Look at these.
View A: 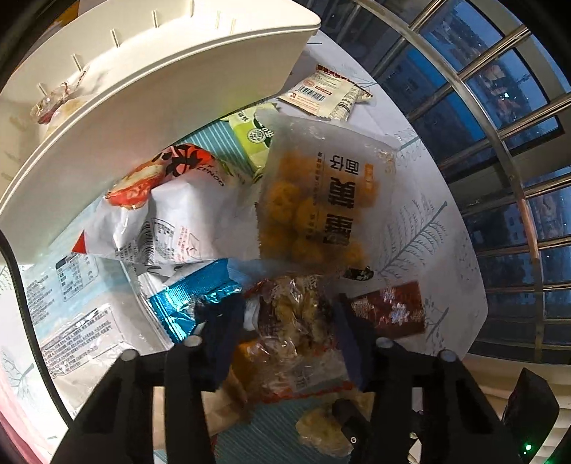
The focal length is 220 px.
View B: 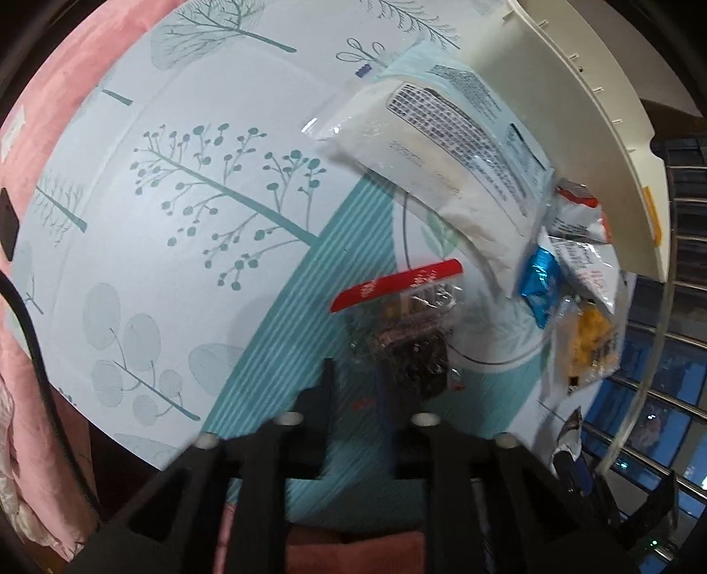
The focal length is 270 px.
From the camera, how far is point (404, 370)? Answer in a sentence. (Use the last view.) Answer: The depth is 15.3 cm.
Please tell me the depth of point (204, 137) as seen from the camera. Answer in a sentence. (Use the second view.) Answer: It's roughly 11.6 cm from the lens.
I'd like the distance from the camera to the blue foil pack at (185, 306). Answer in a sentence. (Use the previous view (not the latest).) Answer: The camera is 11.2 cm from the blue foil pack at (185, 306).
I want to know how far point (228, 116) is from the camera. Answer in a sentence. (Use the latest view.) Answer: It's roughly 11.7 cm from the lens.
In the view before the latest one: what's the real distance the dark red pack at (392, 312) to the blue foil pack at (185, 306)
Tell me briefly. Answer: About 12.8 cm.
